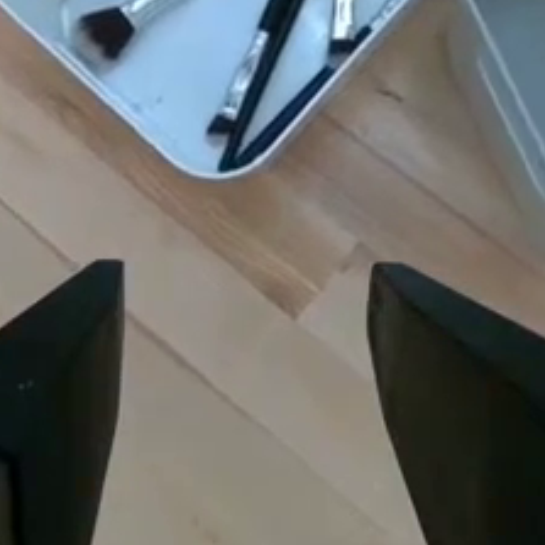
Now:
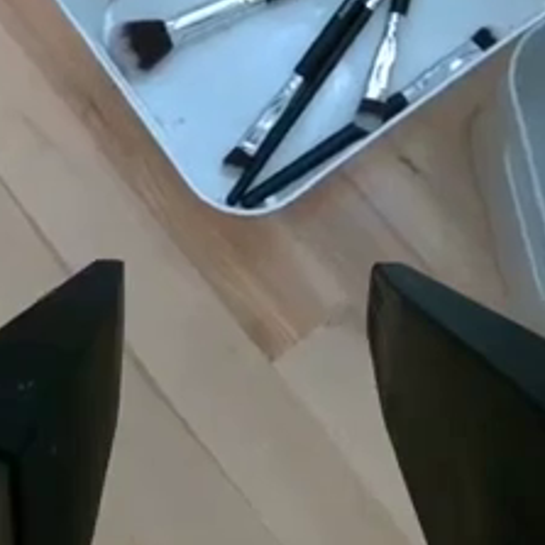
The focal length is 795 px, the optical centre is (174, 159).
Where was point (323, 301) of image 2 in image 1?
[335, 247]
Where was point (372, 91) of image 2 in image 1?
[339, 30]
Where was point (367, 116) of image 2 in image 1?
[339, 56]
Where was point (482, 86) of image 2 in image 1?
[442, 0]
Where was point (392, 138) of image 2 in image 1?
[369, 72]
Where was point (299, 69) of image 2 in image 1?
[262, 25]
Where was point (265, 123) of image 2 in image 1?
[240, 85]
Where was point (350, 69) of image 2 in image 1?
[313, 14]
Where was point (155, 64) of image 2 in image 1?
[120, 51]
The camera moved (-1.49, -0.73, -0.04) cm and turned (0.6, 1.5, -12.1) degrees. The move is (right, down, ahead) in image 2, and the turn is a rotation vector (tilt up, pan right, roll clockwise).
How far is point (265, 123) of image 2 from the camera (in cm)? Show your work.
In image 1: (240, 85)
Lens distortion: small
Corrected for the turn = (240, 85) rotated by (-0.6, -1.5, 12.1) degrees = (232, 107)
Parallax in x = 232 − 265 = -33 px
Pixels from centre = 232 − 174 = 58 px
Depth = (focal length × move right − pixels from centre × move ahead) ÷ parallax = (795 × (-1.49) − 58 × (-0.04)) ÷ (-33) = (-1184.55 − (-2.32)) ÷ (-33) = -1182.23 ÷ (-33) = 35.8 cm
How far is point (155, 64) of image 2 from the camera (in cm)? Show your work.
In image 1: (120, 51)
Lens distortion: small
Corrected for the turn = (120, 51) rotated by (-0.6, -1.5, 12.1) degrees = (122, 48)
Parallax in x = 122 − 155 = -33 px
Pixels from centre = 122 − 174 = -52 px
Depth = (focal length × move right − pixels from centre × move ahead) ÷ parallax = (795 × (-1.49) − (-52) × (-0.04)) ÷ (-33) = (-1184.55 − 2.08) ÷ (-33) = -1186.63 ÷ (-33) = 36.0 cm
